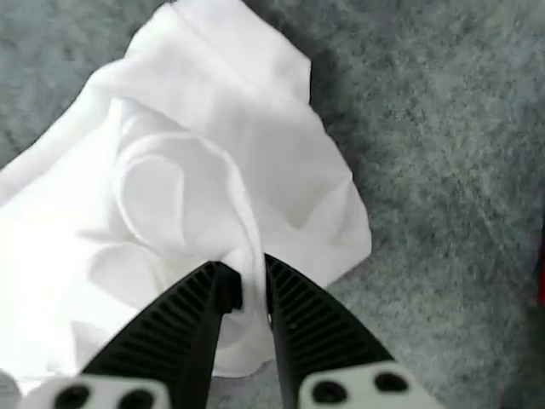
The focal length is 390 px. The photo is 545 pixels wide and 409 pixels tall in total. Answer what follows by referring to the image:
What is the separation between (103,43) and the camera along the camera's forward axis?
15.5cm

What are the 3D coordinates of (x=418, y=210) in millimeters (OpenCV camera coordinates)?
(70, 5, 174)

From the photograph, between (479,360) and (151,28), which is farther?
(479,360)

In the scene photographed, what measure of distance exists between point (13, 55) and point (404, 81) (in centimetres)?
16.0

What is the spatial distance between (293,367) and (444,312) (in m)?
0.13

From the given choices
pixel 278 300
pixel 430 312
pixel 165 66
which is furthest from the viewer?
pixel 430 312

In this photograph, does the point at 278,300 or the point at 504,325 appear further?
the point at 504,325

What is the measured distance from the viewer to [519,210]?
6.89 inches

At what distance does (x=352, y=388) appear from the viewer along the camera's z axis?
0.07 m

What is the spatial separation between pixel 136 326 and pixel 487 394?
0.649ft

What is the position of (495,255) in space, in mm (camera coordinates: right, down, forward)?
(107, 26, 179)

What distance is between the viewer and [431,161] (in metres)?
0.17

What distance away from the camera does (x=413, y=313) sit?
0.19 metres

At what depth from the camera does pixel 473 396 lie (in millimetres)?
202

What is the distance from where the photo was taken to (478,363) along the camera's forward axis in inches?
7.62

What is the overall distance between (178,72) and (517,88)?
0.455ft

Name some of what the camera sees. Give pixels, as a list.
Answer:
- white shirt [204,179]

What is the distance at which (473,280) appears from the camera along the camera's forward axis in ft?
0.60
